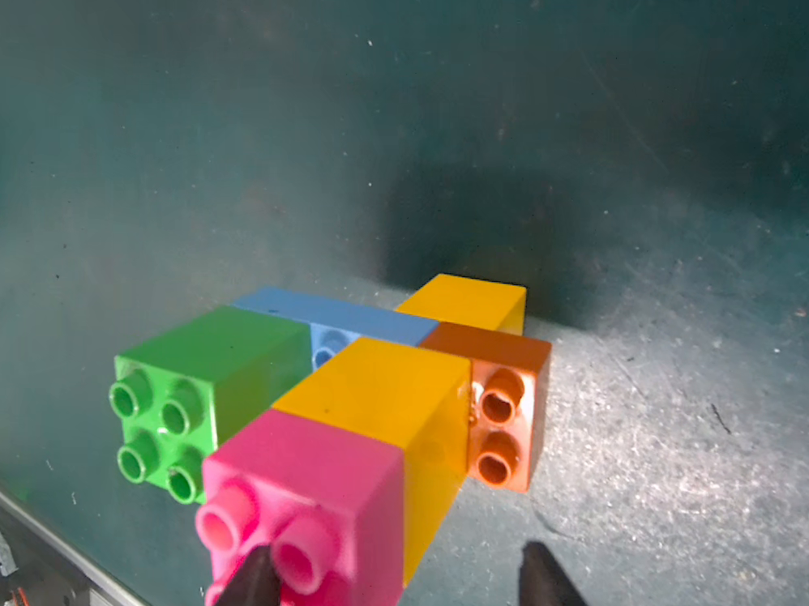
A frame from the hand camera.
If the box drawn around the green brick at (x=201, y=364) is expanded until it covers the orange brick at (x=499, y=398) too, which vertical edge of the box stays where it was, the right or left one? Answer: left
Would the pink brick at (x=310, y=491) need a longer hook than the blue bar at (x=335, y=317) to pull it in to the camera? Answer: no
If a zoomed-in crop is centered on the orange brick at (x=499, y=398) and I want it on the green brick at (x=201, y=364) instead, which way do I slide the crop, right or left? Answer: left
Suppose someone stood far beyond both objects, looking straight back toward the camera. Which would be nearer to them, the green brick at (x=201, y=364) or the pink brick at (x=310, y=491)? Answer: the green brick
